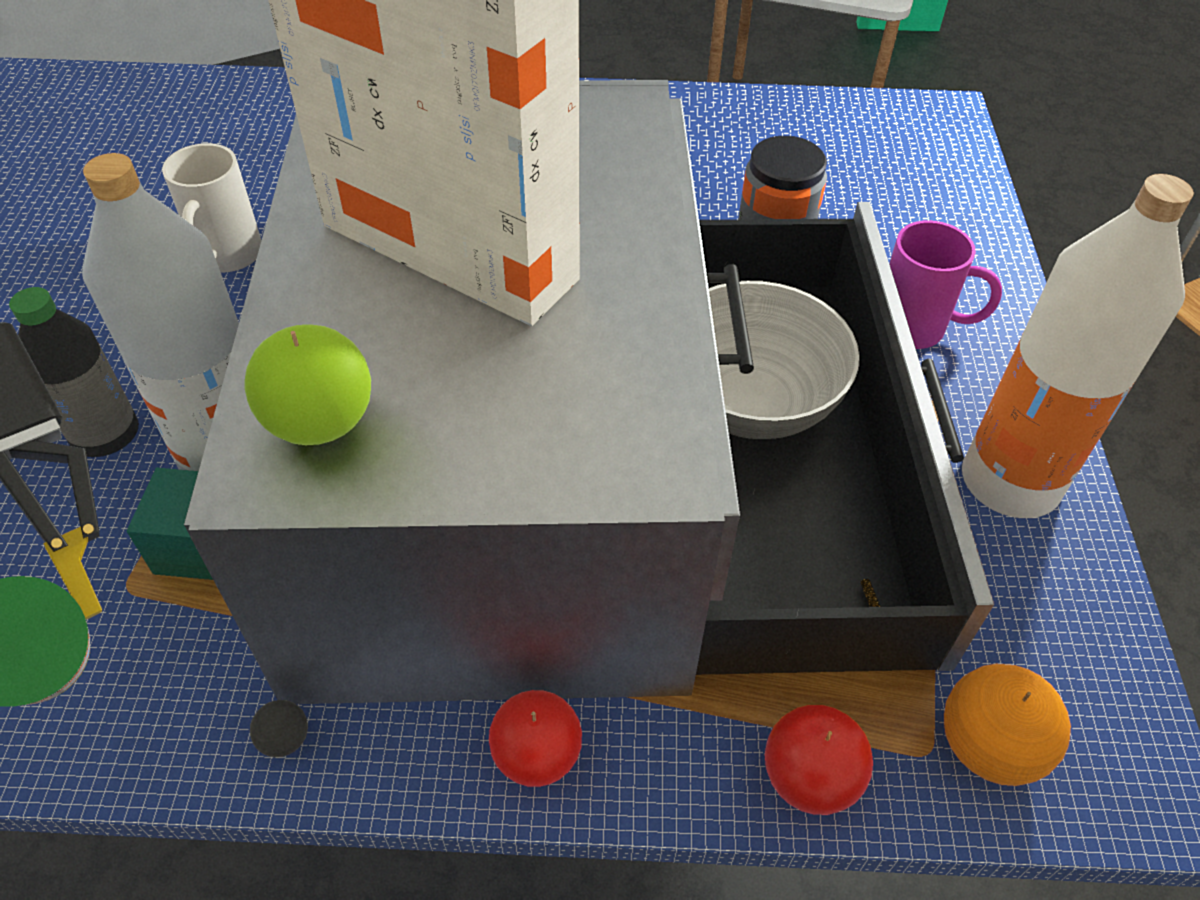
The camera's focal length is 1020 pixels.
Of the two, the ball at (278, 728) and point (55, 205), the farther is point (55, 205).
The estimated distance from point (739, 420) to the bottle at (75, 375) is 54.5 centimetres.
The Euclidean distance from the ball at (278, 728) to the mug at (936, 286) measures 67.6 centimetres.
Of the bottle at (75, 375) and point (490, 616), the shallower in depth is point (490, 616).
The picture puts the mug at (936, 286) at a depth of 94.4 centimetres.
The z-distance from the camera to point (869, 155) is 120.7 centimetres.
Point (734, 399) appears at a camera distance of 94.3 centimetres.
